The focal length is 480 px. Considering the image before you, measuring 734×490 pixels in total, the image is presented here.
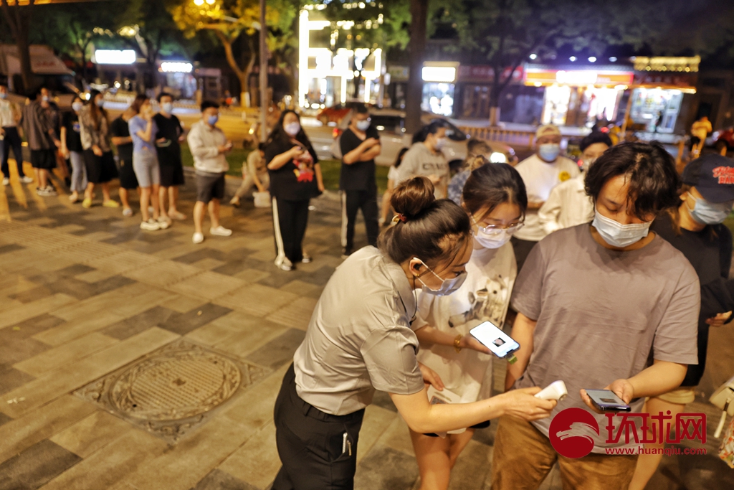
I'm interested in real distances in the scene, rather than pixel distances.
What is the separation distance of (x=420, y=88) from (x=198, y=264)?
8.95m

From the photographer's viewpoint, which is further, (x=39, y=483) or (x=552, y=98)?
(x=552, y=98)

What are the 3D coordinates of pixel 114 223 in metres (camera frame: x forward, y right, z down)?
(8.04, -4.23, -0.36)

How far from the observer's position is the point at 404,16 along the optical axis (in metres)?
19.4

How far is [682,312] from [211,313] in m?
4.36

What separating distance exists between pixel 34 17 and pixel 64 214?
4024mm

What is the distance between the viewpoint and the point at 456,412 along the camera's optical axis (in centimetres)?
170

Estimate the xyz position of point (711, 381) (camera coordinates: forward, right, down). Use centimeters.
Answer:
(436, 313, 124)

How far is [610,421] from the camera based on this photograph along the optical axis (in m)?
1.94

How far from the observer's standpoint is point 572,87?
30.0 meters

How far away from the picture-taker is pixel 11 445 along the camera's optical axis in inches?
121

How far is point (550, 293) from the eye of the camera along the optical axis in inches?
78.4

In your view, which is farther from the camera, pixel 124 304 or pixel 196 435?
pixel 124 304

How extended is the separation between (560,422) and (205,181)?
6228mm

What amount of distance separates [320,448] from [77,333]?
367 centimetres

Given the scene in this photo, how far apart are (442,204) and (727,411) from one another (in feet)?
6.22

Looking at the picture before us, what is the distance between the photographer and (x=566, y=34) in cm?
2270

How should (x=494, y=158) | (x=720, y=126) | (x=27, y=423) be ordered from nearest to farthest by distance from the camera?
(x=27, y=423) → (x=494, y=158) → (x=720, y=126)

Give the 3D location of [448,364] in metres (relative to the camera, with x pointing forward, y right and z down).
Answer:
(2.34, 0.40, 0.58)

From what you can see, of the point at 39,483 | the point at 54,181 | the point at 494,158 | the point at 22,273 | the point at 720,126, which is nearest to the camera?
the point at 39,483

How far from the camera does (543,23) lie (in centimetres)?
2325

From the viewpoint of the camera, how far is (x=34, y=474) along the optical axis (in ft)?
9.42
